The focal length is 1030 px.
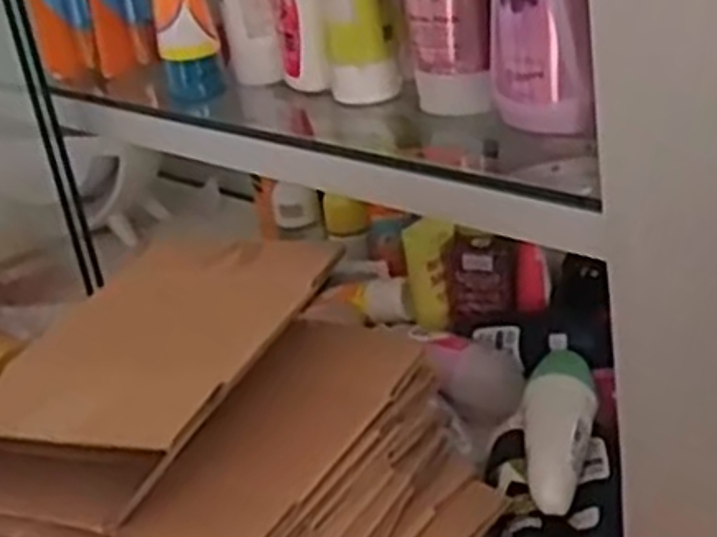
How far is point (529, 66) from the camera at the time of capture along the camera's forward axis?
468 millimetres

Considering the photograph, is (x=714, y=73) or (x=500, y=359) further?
(x=500, y=359)

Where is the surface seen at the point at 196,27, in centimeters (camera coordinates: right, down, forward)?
(-9.0, -13.8, 59.8)

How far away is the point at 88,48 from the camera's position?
70.1 centimetres

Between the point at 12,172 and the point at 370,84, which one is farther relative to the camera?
the point at 12,172

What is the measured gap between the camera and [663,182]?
0.35 meters

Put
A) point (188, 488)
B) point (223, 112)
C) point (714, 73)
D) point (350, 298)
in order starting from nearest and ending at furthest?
point (714, 73) < point (188, 488) < point (223, 112) < point (350, 298)

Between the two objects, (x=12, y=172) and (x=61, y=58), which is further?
(x=12, y=172)

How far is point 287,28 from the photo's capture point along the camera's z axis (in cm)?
58.9

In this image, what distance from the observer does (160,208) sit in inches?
45.49

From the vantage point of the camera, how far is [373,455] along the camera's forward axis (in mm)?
530

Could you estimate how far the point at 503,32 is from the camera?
469 millimetres

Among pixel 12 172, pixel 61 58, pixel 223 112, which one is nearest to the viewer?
pixel 223 112

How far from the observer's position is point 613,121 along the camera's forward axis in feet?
1.12

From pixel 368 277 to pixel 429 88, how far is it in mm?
290

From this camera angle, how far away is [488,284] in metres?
0.72

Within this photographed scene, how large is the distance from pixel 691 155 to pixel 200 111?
1.109ft

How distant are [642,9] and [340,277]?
0.50 metres

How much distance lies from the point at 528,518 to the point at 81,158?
2.072ft

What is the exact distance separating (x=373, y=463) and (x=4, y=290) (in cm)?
46.7

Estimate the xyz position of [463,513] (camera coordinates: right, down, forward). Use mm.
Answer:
(56, 127, 549)

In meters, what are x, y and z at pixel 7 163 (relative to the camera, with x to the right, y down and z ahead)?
(-0.326, -0.101, 1.027)

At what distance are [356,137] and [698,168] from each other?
263mm
